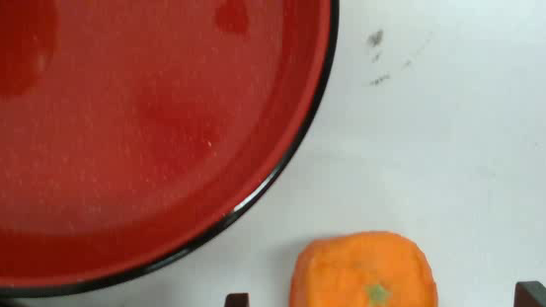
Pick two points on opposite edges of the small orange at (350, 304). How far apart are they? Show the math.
Real size ≈ 5.7 cm
Edge pixels: (290, 304), (436, 304)
Size in pixels = 436 - 290 = 146 px
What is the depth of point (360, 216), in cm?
26.5
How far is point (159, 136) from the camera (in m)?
0.264
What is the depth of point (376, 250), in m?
0.217
